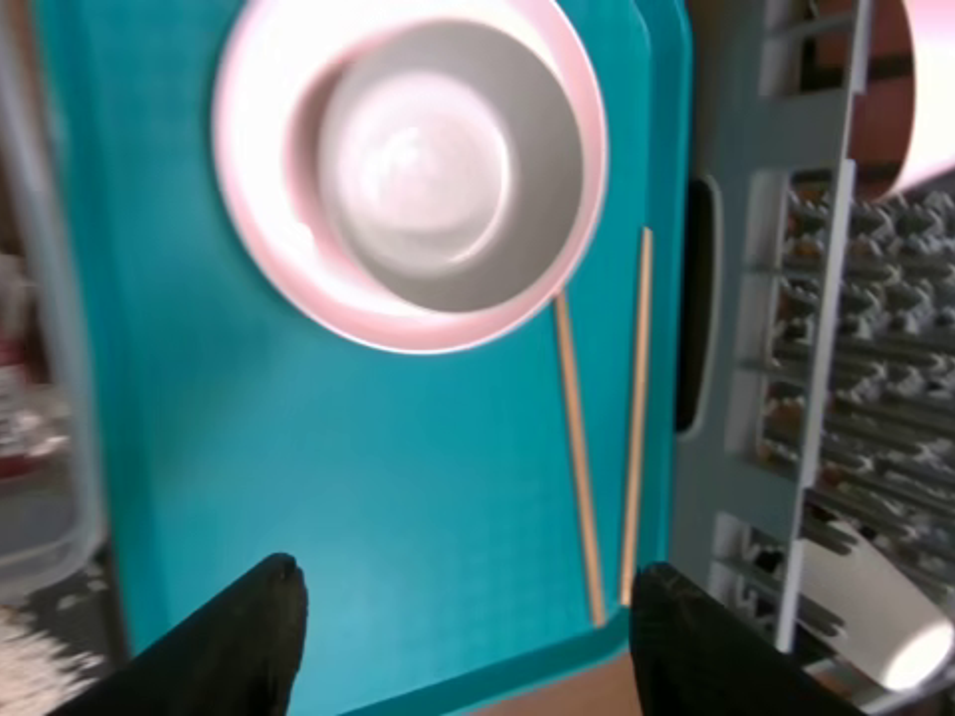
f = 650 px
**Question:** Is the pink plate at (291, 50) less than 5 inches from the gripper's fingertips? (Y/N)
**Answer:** N

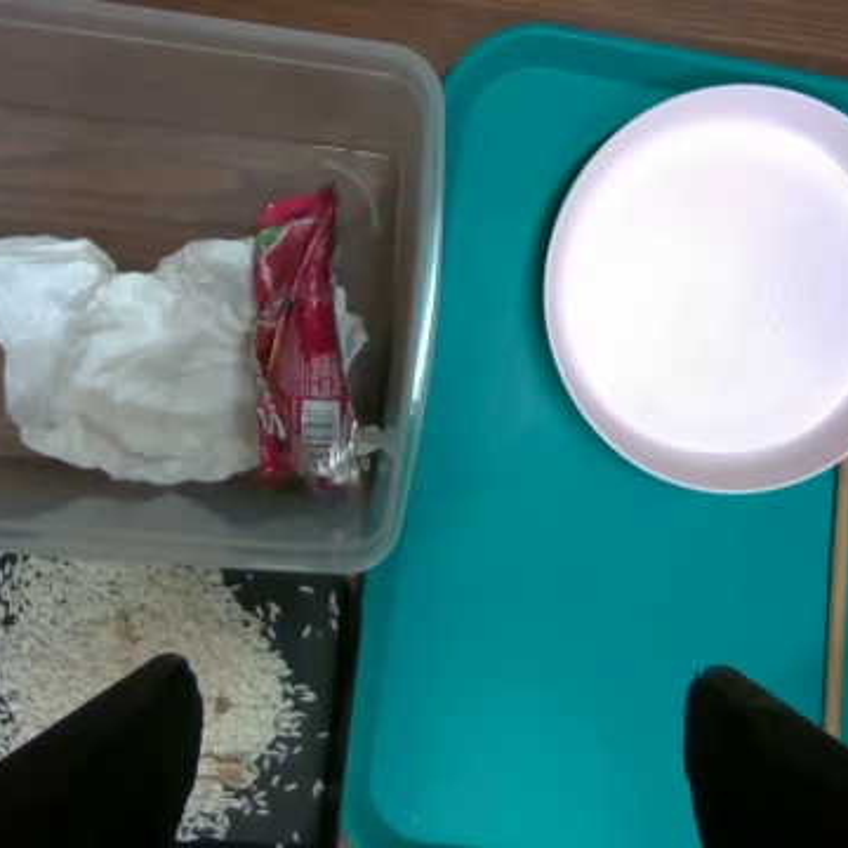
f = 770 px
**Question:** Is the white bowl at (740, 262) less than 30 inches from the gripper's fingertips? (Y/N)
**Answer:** Y

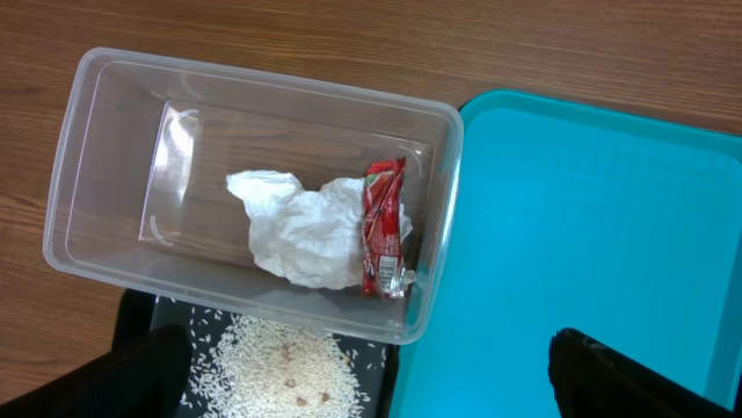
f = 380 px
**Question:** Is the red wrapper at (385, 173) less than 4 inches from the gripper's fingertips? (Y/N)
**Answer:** N

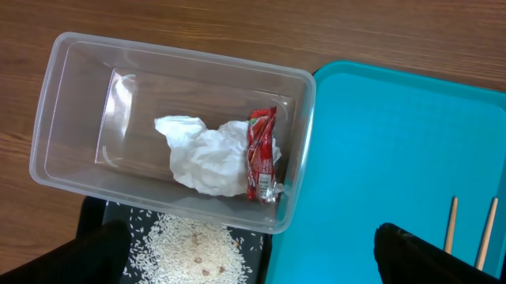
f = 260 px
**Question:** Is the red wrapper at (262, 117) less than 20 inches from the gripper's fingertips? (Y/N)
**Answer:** Y

